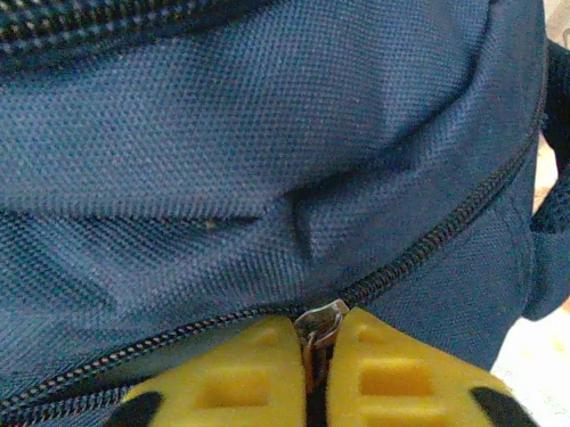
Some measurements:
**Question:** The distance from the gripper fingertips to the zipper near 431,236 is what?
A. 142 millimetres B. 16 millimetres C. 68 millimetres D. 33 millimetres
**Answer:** D.

